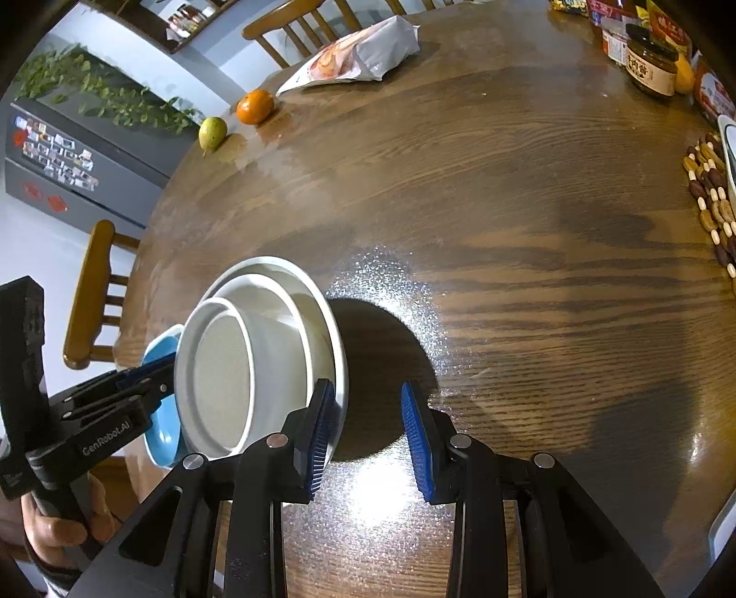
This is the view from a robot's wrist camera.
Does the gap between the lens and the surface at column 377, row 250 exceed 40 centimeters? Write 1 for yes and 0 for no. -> 0
